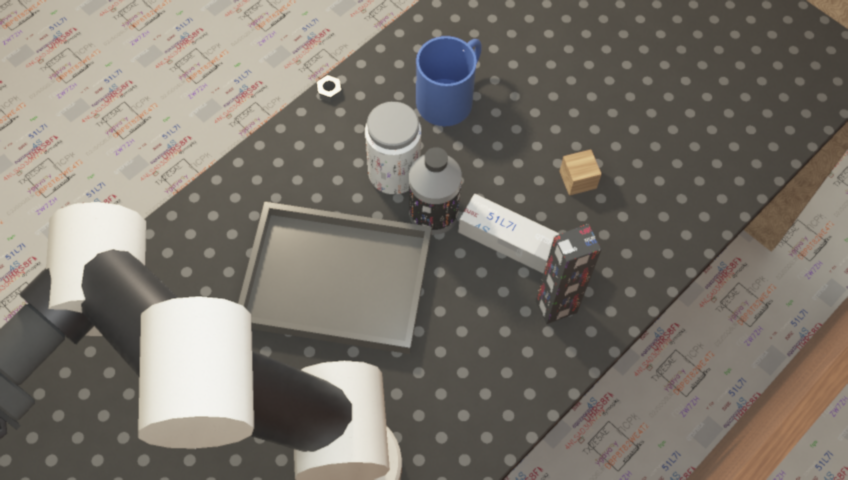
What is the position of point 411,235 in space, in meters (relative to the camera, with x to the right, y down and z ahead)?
(-0.017, -0.006, 1.442)

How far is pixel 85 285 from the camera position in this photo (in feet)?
3.36

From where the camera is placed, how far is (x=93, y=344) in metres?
1.37

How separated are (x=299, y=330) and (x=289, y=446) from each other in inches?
12.71

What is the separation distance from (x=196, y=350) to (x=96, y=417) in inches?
19.89

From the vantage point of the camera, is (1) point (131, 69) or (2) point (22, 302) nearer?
(2) point (22, 302)

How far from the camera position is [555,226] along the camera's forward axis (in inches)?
57.38

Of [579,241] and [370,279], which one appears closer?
[579,241]

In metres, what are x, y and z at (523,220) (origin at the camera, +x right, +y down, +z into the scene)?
(0.136, -0.027, 1.413)

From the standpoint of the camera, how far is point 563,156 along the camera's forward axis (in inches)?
59.35

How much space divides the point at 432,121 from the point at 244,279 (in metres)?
0.36

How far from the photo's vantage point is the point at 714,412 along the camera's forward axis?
2.02 m

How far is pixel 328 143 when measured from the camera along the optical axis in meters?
1.51

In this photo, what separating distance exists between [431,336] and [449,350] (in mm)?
31

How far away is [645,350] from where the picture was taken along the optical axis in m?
2.07

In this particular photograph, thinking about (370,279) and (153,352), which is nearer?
(153,352)

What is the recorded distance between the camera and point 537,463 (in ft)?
6.46

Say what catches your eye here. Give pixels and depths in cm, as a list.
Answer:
- box (507, 232): 140.5 cm
